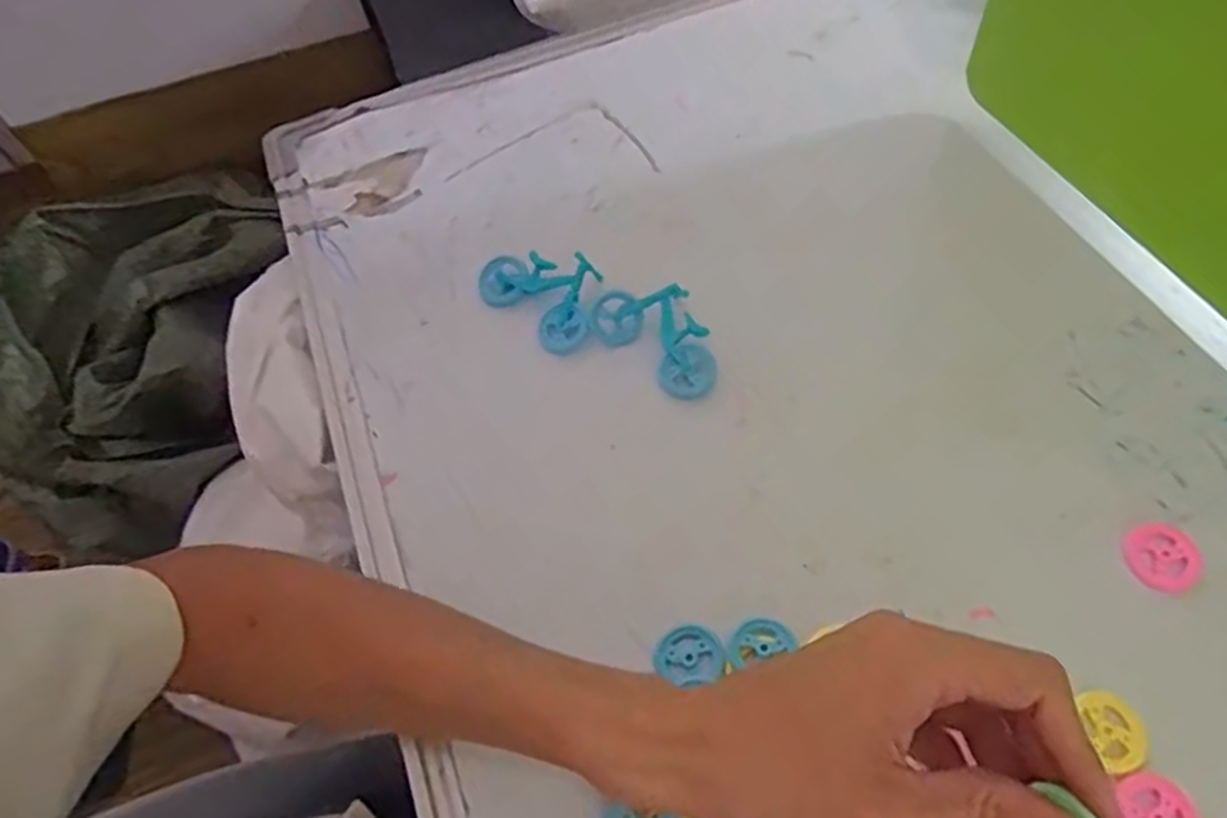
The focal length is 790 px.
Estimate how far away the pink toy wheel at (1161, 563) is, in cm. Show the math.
Edges: (1123, 558), (1202, 558)
Physical size ~ 3.5 cm
Size in the image = 1202 - 1123 = 79 px
Distance from the camera = focal length * physical size / size in the image = 790 * 3.5 / 79 = 35.0 cm
